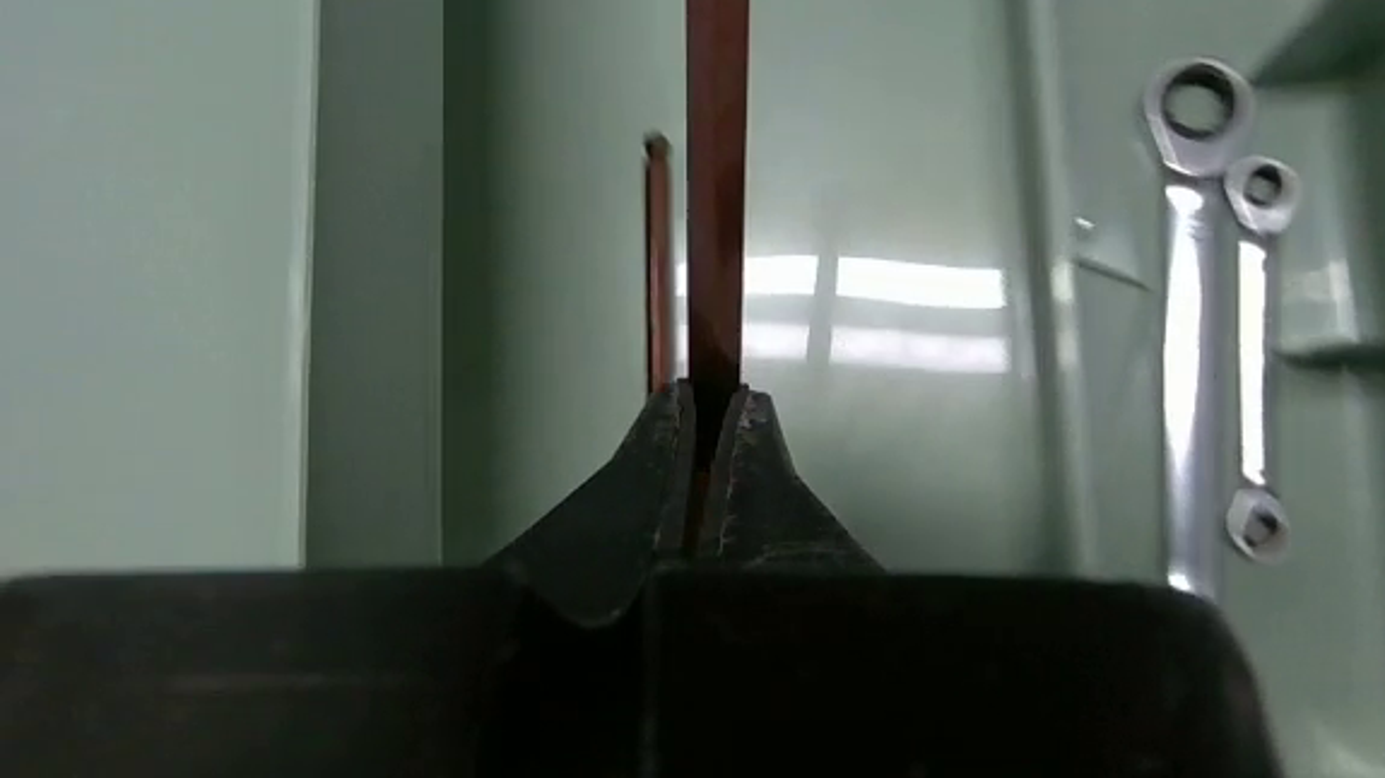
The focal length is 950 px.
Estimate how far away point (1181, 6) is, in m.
0.34
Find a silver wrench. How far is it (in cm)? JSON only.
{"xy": [1260, 186], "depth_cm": 33.1}
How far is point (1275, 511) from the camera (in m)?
0.32
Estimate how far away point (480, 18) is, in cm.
36.7
